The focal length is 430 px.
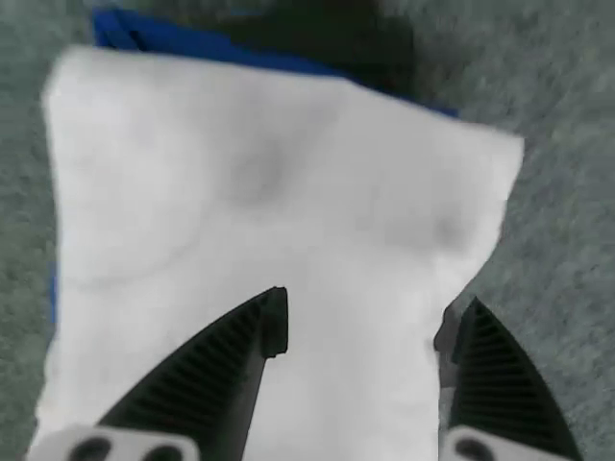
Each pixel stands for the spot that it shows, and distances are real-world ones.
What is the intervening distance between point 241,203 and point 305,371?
70 mm

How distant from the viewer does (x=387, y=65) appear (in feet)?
0.649

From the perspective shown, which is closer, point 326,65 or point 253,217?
point 253,217

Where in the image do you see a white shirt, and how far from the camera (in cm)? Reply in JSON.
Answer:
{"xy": [268, 192], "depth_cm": 16.6}

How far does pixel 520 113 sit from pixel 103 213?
184mm

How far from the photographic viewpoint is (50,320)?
211 mm

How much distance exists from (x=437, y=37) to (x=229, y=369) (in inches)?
6.75

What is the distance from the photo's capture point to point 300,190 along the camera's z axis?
16.5 cm

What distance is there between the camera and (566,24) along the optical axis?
7.75 inches

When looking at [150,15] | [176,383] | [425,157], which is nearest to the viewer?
[176,383]

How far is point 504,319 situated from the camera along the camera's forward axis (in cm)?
21.4

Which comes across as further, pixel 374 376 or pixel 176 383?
pixel 374 376

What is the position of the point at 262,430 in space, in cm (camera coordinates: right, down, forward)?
(-2.1, 7.9, 17.2)

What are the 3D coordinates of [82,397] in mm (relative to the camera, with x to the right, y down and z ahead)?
(-90, 64, 167)

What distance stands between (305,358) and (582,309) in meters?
0.142

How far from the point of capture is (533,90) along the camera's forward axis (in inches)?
7.88

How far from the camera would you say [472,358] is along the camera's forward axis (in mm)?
99

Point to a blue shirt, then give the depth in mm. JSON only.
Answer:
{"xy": [192, 39], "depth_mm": 160}

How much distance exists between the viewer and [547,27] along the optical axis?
0.647ft
